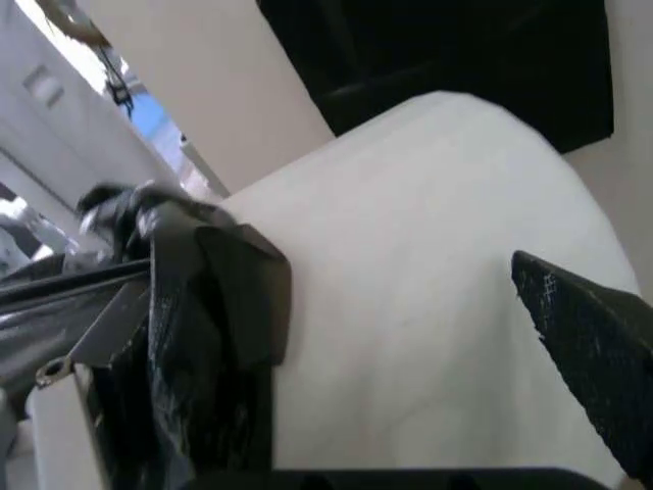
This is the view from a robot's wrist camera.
Estimate the true distance between pixel (545, 80) and pixel (24, 30). In centimetres, please. A rough figure will do. Answer: 139 cm.
camera to pixel (48, 67) distance pls
In centimetres, please. A rough figure will do. Answer: 105 cm.
How much more distant than pixel (514, 29) is pixel (273, 142) in centimetres? A rough figure will do. Answer: 32 cm.
How far back from the lens is pixel (545, 80) in centimetres? A rough figure will do. Answer: 28 cm.
Find the distance between pixel (644, 66) and pixel (252, 36). In centimetres, please. A rough figure will do. Answer: 42 cm.
